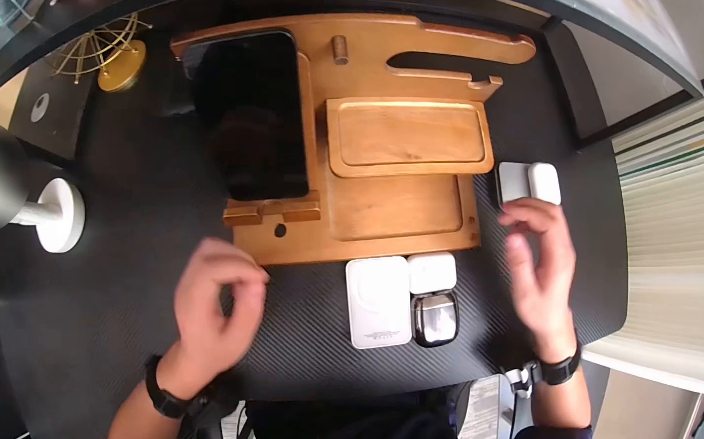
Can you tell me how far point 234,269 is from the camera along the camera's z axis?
0.203m

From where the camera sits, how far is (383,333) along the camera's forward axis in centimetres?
30.7

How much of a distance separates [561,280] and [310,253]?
0.249 metres

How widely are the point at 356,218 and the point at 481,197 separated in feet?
0.525

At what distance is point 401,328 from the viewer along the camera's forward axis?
0.309 m

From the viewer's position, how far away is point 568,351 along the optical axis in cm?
24.6

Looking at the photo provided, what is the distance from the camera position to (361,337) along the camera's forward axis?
12.04 inches

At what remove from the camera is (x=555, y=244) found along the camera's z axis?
8.52 inches

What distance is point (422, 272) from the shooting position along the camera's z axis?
12.43 inches

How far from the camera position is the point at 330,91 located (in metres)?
0.265

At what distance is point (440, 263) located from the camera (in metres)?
0.320

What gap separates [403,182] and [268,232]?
0.507 ft

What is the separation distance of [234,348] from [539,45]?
58.4 centimetres

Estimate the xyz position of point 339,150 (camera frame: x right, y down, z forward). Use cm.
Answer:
(-1.1, -6.2, 27.1)

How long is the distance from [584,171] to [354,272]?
38.6 centimetres

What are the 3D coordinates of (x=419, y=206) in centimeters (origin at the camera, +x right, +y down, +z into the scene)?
(7.3, -1.4, 32.8)

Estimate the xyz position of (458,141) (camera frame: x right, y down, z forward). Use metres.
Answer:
(0.104, -0.077, 0.281)
